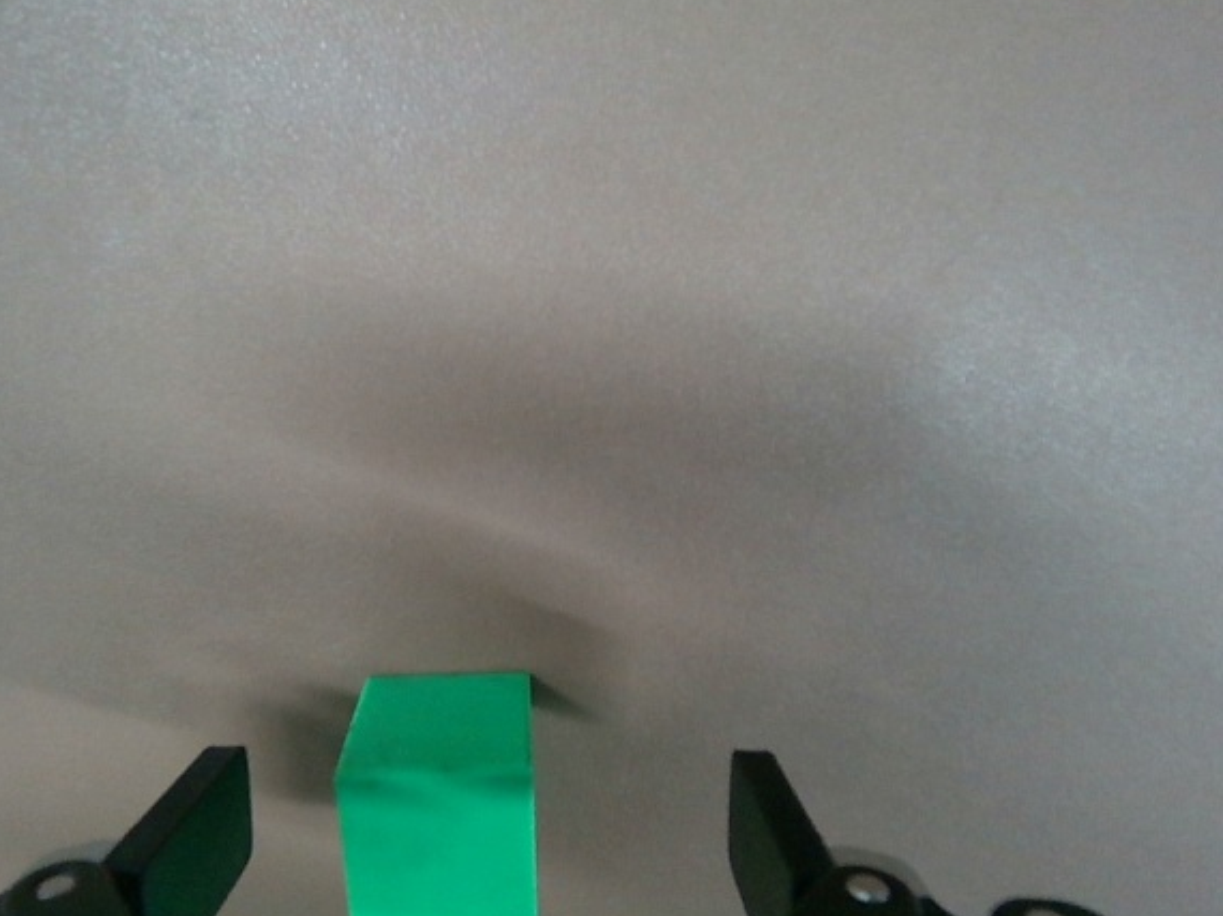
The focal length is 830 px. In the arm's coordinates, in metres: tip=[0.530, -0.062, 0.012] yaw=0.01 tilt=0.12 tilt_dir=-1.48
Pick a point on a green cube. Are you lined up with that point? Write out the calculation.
Green cube: at (440, 799)
Going straight down, the gripper lands at: (490, 804)
Error right in the picture ≈ -0.006 m
Error up in the picture ≈ 0.018 m
Picture right, in the arm's axes = (cos(yaw), sin(yaw)) = (cos(0.01), sin(0.01)) = (1.000, 0.010)
Picture up, in the arm's axes = (-sin(yaw), cos(yaw)) = (-0.010, 1.000)
Move = error right · picture right + error up · picture up = -0.006 · (1.000, 0.010) + 0.018 · (-0.010, 1.000) = (-0.006, 0.018) m
Goal = tip + move = (0.530, -0.062) + (-0.006, 0.018) = (0.524, -0.044) m
Length of the move = √((-0.006)² + 0.018²) = 0.019 m
Lined up (within 0.02 m)? 0.019 < 0.02, so yes
